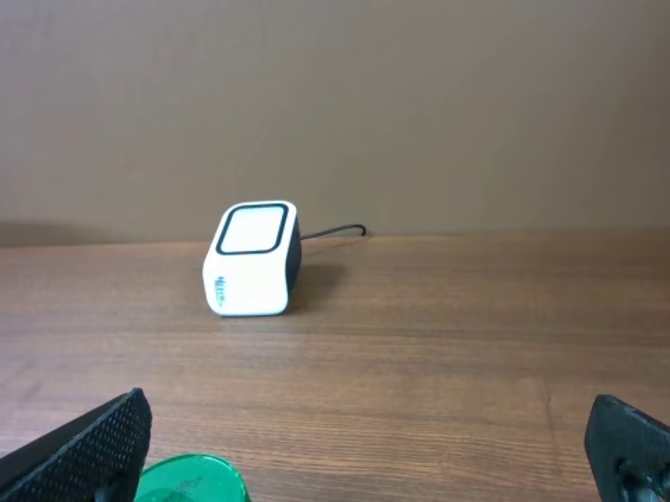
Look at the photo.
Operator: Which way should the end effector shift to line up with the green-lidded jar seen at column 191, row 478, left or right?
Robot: left
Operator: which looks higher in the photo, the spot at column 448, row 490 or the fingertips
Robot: the fingertips
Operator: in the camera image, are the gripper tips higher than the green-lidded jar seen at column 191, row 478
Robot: yes
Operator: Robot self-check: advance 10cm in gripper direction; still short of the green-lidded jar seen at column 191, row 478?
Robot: no
